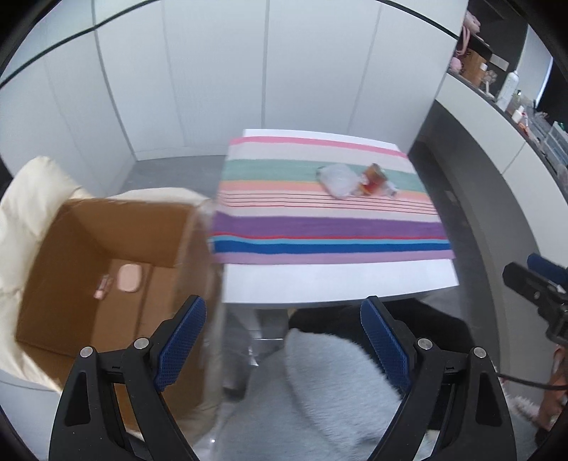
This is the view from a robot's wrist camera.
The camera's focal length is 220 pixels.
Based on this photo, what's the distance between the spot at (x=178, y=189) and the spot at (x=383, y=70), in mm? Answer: 1044 millimeters
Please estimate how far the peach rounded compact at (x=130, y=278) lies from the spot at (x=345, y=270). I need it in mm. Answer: 448 millimeters
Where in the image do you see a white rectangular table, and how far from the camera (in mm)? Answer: (x=337, y=280), 400 millimeters
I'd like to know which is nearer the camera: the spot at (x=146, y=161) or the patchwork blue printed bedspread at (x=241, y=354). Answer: not in the image
